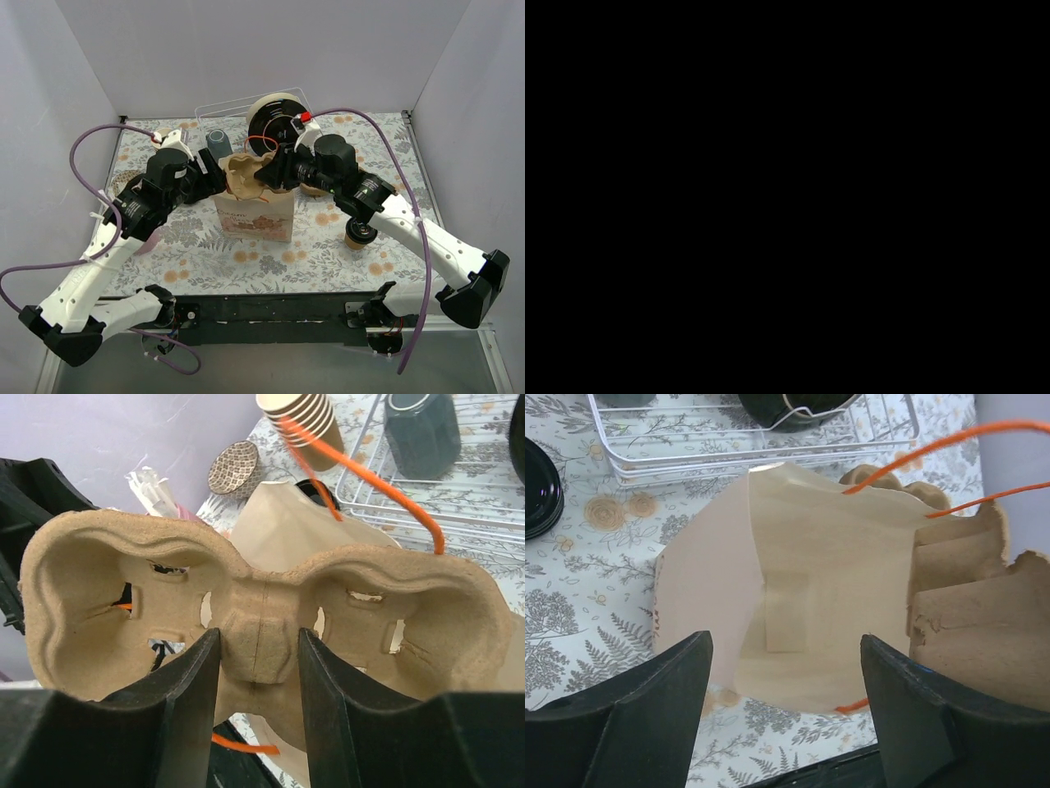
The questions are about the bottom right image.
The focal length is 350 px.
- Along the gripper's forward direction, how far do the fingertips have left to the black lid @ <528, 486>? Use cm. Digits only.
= 19
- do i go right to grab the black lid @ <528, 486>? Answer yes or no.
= no
